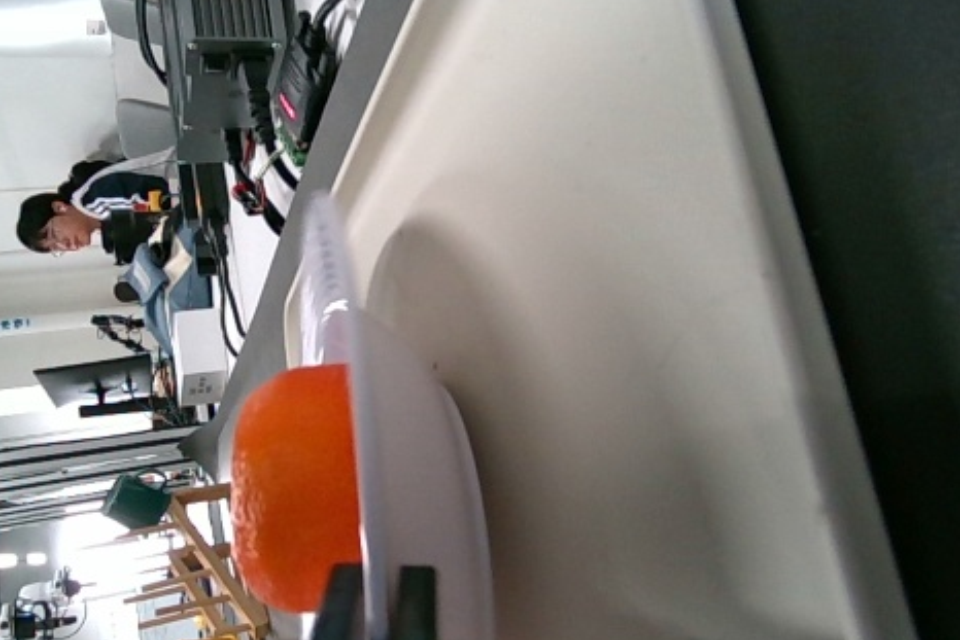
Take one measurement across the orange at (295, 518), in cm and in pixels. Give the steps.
Physical size ≈ 6.1 cm
Endpoints: (288, 371), (300, 611)
Apparent size = √((300 − 288)² + (611 − 371)²) = 240 px
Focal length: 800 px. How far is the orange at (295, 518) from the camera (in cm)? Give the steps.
Distance from the camera = focal length × physical size ÷ apparent size = 800 × 6.1 ÷ 240 = 20.3 cm
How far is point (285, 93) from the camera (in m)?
0.399
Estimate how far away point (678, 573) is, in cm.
13.5
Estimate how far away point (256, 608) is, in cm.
90.3
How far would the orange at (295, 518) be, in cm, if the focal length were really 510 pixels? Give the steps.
Distance from the camera = focal length × physical size ÷ apparent size = 510 × 6.1 ÷ 240 = 13.0 cm
